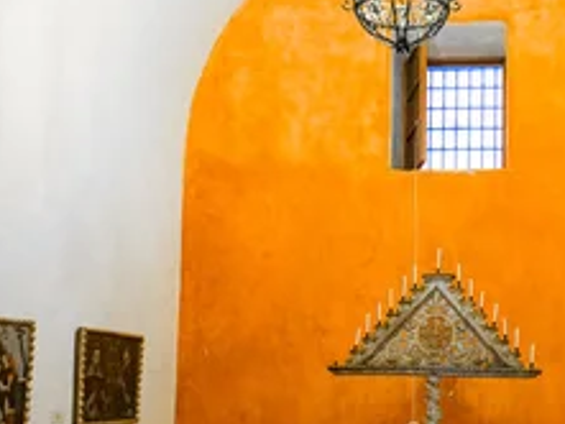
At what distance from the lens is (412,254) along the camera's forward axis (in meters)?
12.9

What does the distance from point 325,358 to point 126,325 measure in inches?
93.2

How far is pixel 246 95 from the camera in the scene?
44.9 feet

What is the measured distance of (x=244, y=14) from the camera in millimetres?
13879

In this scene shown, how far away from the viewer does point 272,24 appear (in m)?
13.8

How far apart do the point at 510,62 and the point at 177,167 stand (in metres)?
4.04

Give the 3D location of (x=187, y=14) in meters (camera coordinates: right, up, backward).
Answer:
(-1.00, 2.15, -12.79)

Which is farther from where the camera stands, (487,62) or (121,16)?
(487,62)

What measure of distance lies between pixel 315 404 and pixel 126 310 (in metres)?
2.49

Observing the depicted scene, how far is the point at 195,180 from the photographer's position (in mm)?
13693

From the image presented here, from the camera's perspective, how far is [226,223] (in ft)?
44.5

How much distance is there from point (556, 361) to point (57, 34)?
20.6ft

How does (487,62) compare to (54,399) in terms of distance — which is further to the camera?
(487,62)

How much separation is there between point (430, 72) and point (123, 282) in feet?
15.2

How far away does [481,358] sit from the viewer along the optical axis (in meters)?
11.0

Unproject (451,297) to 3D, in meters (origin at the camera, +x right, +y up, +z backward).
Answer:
(1.67, -0.85, -11.17)

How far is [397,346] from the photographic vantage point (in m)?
11.2

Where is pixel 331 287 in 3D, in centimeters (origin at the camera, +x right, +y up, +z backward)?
(56, -87, -1311)

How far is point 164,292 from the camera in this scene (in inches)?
514

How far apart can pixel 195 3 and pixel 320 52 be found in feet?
5.30
